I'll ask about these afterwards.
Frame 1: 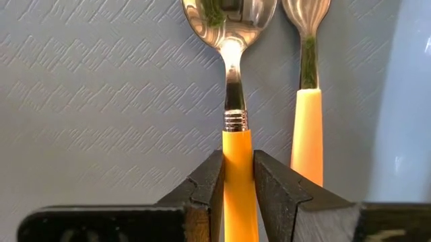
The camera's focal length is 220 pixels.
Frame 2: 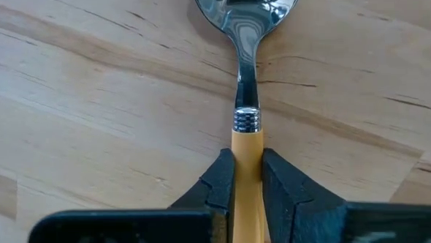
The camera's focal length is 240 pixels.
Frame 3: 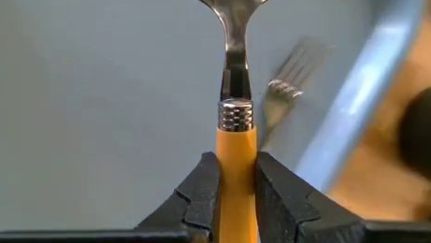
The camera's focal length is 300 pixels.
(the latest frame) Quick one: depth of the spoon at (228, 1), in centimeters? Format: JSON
{"answer_cm": 8.9}

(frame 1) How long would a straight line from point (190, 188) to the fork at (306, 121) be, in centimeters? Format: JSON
{"answer_cm": 6.7}

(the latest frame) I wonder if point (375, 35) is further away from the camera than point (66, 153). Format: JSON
{"answer": true}

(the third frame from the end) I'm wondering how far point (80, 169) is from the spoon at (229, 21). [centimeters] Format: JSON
{"answer_cm": 11.8}

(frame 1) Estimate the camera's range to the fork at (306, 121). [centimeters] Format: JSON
{"answer_cm": 10.5}

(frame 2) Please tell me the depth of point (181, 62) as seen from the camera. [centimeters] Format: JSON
{"answer_cm": 10.4}

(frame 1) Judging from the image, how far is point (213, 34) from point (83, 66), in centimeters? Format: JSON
{"answer_cm": 7.2}

